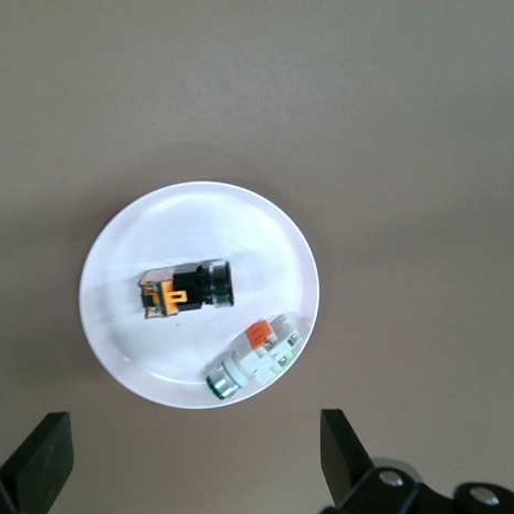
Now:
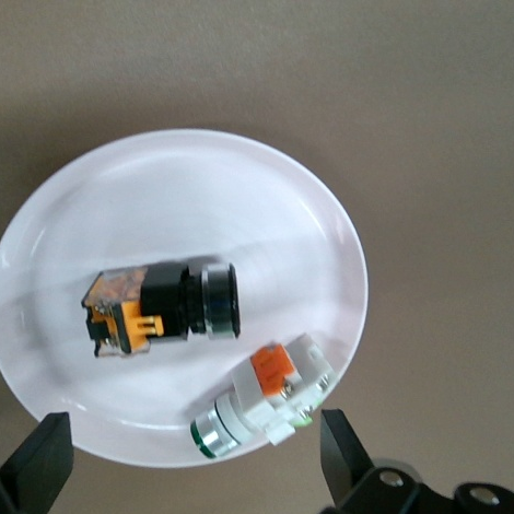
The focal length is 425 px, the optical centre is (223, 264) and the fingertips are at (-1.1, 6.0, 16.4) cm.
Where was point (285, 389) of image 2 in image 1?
[267, 344]
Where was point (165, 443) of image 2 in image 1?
[189, 393]
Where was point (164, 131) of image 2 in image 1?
[186, 183]
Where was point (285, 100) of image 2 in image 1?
[258, 162]
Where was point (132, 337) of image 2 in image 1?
[168, 304]
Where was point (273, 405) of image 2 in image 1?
[259, 354]
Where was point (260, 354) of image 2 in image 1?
[252, 328]
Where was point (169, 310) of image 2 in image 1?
[190, 286]
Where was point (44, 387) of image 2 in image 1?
[110, 347]
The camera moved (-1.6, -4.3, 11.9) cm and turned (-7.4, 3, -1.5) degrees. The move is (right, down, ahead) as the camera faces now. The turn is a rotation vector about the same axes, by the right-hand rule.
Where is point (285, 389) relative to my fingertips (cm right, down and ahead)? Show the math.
Same point in image 1: (267, 344)
Lens distortion: small
Corrected for the turn = (267, 344) rotated by (7.4, -3, 1.5) degrees = (243, 289)
Parallax in y = 289 - 389 = -100 px
Pixels from centre = 289 - 264 = 25 px
Depth = (focal length * move down - pixels from centre * move ahead) / parallax = (425 * (-4.3) - 25 * 11.9) / (-100) = (-1827.5 - 297.5) / (-100) = -2125 / (-100) = 21.2 cm
Right of the camera = (x - centre x) * depth / focal length = (285 - 223) * 21.2 / 425 = 3.1 cm
Down from the camera = (y - centre y) * depth / focal length = (389 - 264) * 21.2 / 425 = 6.2 cm
From the fingertips = (right, down, depth) - fingertips = (3.1, 6.2, 21.2) - (-1.1, 6.0, 16.4) = (4.2, 0.2, 4.8) cm
Is that point where the fingertips would close? no
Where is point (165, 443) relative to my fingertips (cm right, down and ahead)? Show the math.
Same point in image 1: (189, 393)
Lens distortion: small
Corrected for the turn = (189, 393) rotated by (7.4, -3, 1.5) degrees = (165, 334)
Parallax in y = 334 - 443 = -109 px
Pixels from centre = 334 - 264 = 70 px
Depth = (focal length * move down - pixels from centre * move ahead) / parallax = (425 * (-4.3) - 70 * 11.9) / (-109) = (-1827.5 - 833) / (-109) = -2660.5 / (-109) = 24.4 cm
Right of the camera = (x - centre x) * depth / focal length = (165 - 223) * 24.4 / 425 = -3.3 cm
Down from the camera = (y - centre y) * depth / focal length = (443 - 264) * 24.4 / 425 = 10.3 cm
From the fingertips = (right, down, depth) - fingertips = (-3.3, 10.3, 24.4) - (-1.1, 6.0, 16.4) = (-2.2, 4.3, 8.0) cm
Is that point where the fingertips would close? no
